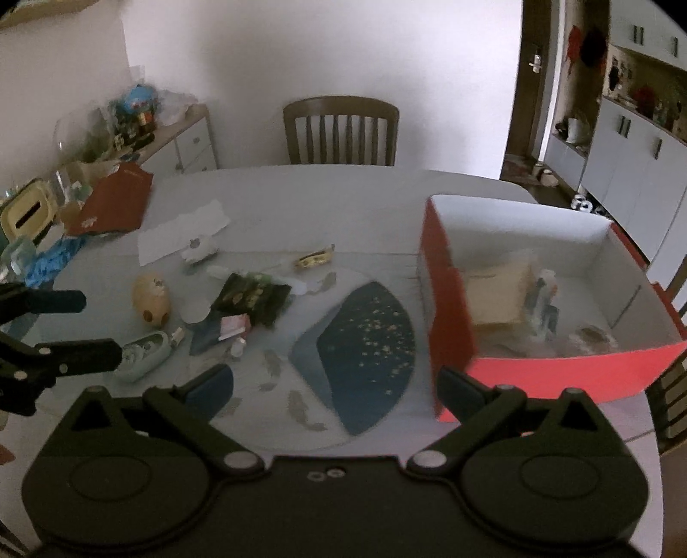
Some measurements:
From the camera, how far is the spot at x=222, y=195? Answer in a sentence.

The spot at x=222, y=195 appears at a camera distance of 0.574 m.

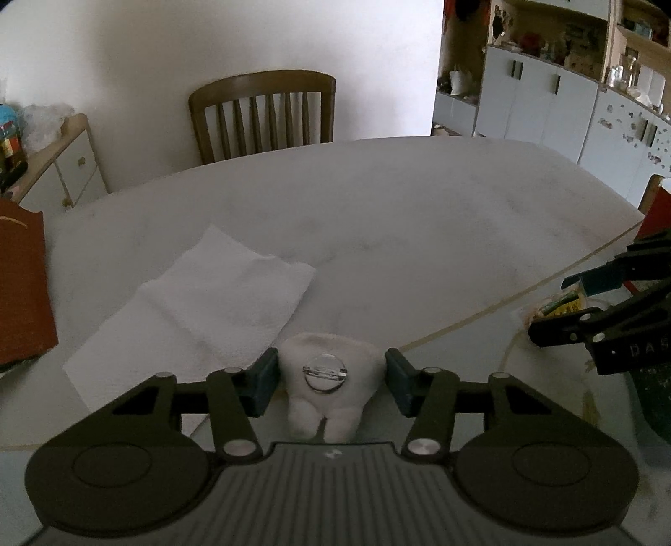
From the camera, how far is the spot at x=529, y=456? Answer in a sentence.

The spot at x=529, y=456 appears at a camera distance of 0.047 m.

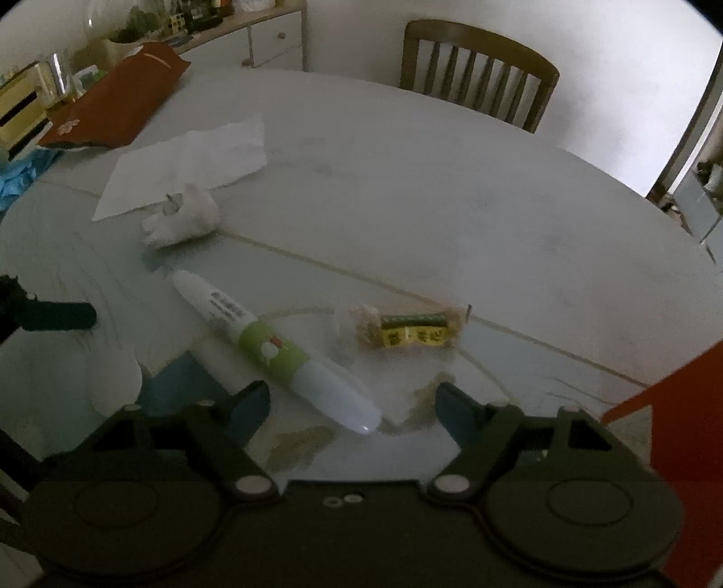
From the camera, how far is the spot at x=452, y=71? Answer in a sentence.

The spot at x=452, y=71 appears at a camera distance of 0.801 m.

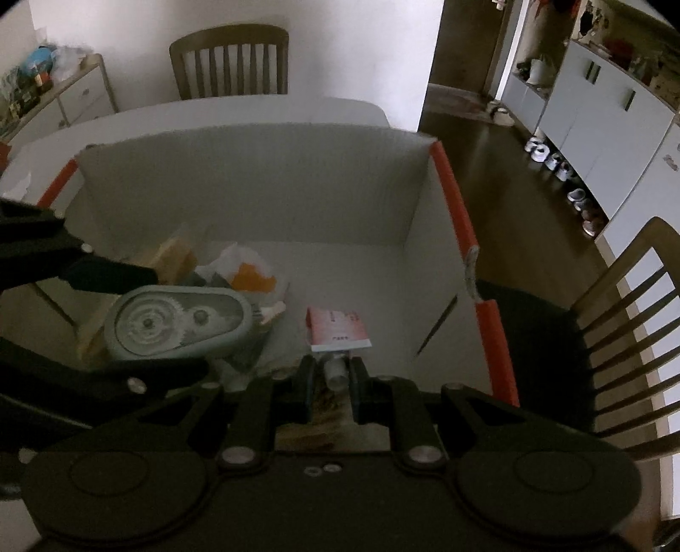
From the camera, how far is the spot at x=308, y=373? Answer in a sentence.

The spot at x=308, y=373 appears at a camera distance of 0.116 m.

